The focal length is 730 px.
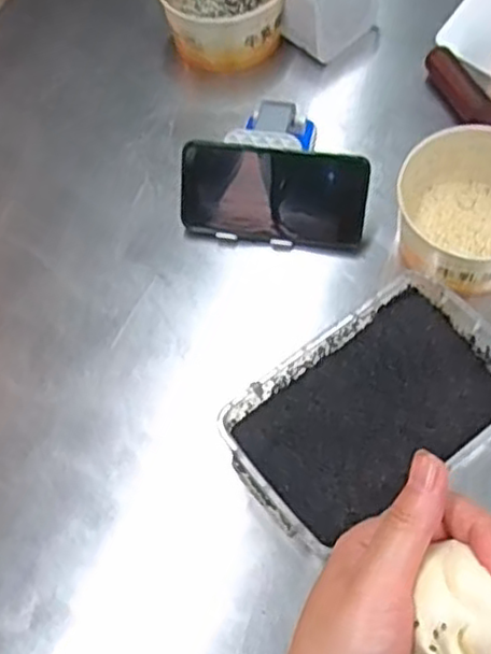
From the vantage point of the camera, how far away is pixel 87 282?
2.212 ft

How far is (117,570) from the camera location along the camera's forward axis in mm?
558

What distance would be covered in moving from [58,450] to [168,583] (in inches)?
5.57

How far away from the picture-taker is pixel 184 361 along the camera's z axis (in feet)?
2.10

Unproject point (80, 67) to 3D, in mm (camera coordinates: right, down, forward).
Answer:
(-177, -276, 811)

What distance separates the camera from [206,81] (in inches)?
33.19

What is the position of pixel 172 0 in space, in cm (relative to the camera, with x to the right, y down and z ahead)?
(-7.8, -34.6, 81.7)

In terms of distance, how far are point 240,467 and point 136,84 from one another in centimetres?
46.1

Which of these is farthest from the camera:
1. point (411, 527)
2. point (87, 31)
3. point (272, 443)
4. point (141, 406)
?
point (87, 31)

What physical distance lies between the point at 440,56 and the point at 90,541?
1.838ft

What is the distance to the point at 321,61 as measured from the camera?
78.0cm

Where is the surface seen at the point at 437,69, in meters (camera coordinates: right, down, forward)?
(0.187, -0.249, 0.738)

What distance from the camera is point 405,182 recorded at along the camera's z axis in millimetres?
649

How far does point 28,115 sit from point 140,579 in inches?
19.35

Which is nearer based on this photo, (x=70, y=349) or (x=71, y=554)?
(x=71, y=554)

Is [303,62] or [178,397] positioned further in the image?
[303,62]

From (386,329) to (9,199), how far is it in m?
0.40

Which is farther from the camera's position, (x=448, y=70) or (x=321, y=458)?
(x=448, y=70)

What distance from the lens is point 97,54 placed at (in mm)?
819

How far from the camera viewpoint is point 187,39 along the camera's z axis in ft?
2.56

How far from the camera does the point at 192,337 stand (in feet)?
2.13

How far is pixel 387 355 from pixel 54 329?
0.29 m

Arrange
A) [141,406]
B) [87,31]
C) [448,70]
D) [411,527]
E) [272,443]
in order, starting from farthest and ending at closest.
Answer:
[87,31] → [448,70] → [141,406] → [272,443] → [411,527]
